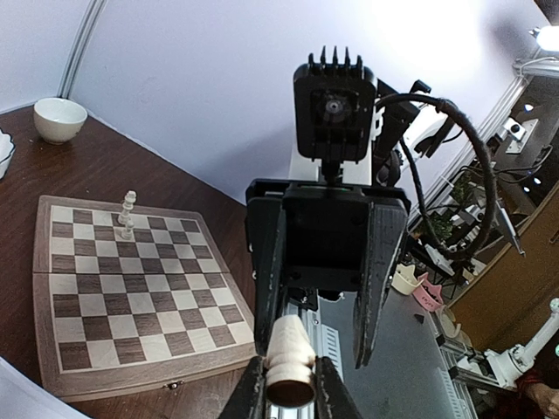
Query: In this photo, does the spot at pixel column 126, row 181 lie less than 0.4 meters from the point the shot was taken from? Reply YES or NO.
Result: NO
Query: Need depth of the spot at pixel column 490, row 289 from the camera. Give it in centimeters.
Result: About 234.2 centimeters from the camera.
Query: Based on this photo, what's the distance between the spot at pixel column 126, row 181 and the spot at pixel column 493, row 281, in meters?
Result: It comes to 3.043 meters.
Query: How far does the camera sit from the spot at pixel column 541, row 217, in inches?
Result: 82.0 inches or so.
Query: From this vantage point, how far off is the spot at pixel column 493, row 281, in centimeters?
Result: Estimated at 234.8 centimeters.
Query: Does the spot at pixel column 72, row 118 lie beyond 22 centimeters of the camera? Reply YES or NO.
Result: YES
